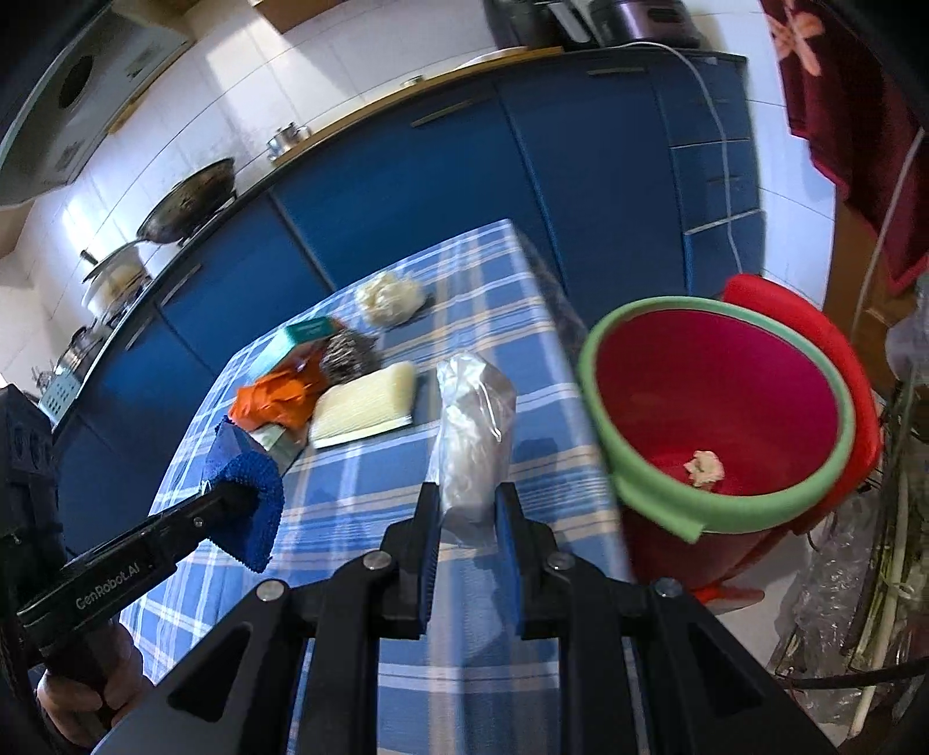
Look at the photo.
Is the plastic bag near x=469, y=462 broader than 0.01 m? (Y/N)
Answer:
Y
Horizontally in the photo, is the path from the plastic bag near x=469, y=462 to the teal box near x=295, y=342 to the right or to the left?
Answer:
left
In camera depth, does carrying the plastic bag near x=469, y=462 to the teal box near x=295, y=342 take it farther from the lens or closer to the lens?
Answer:
farther
Moving the plastic bag near x=469, y=462 toward the teal box near x=295, y=342: up or down, as seen in the picture?
Answer:
up
